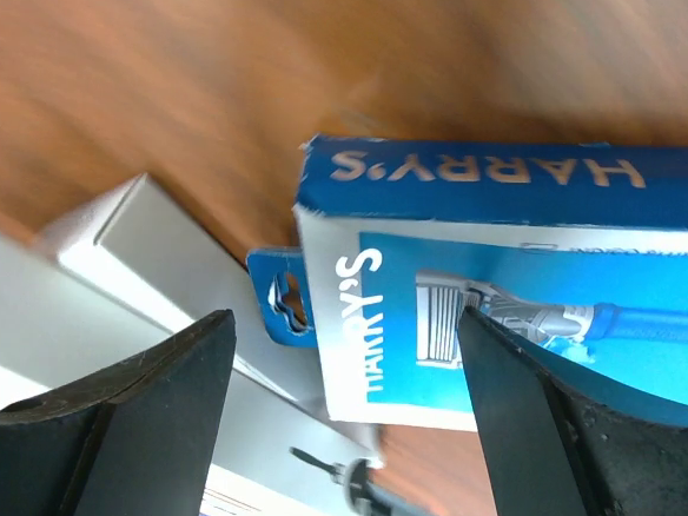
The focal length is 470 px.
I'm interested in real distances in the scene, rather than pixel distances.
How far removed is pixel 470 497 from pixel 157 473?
1.022 feet

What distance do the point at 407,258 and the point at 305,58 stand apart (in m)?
0.057

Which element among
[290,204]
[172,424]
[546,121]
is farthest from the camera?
[290,204]

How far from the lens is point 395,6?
0.105 m

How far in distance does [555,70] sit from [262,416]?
0.160 metres

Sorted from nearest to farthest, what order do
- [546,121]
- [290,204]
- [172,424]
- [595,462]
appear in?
[595,462] < [172,424] < [546,121] < [290,204]

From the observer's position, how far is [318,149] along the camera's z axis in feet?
0.415

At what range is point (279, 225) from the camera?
6.33 inches

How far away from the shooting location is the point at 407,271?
0.408 ft

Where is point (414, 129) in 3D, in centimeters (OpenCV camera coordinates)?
(1.9, -3.5, 12.7)

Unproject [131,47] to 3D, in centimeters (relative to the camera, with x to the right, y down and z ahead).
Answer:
(-5.6, -5.5, 12.1)

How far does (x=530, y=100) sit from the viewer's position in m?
0.117

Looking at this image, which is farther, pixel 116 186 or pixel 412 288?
pixel 116 186

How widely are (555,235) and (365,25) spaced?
0.066 meters

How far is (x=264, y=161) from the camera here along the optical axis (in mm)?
142

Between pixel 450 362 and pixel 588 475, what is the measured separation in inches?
3.32

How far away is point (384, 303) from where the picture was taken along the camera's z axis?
0.135 m

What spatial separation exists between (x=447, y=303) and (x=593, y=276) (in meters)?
0.038

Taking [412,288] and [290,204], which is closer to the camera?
[412,288]

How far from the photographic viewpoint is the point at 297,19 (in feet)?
0.362

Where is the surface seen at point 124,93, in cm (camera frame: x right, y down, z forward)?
(-6.2, -4.7, 13.2)

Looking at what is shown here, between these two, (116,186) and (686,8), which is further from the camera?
(116,186)

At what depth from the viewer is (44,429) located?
5.7 cm
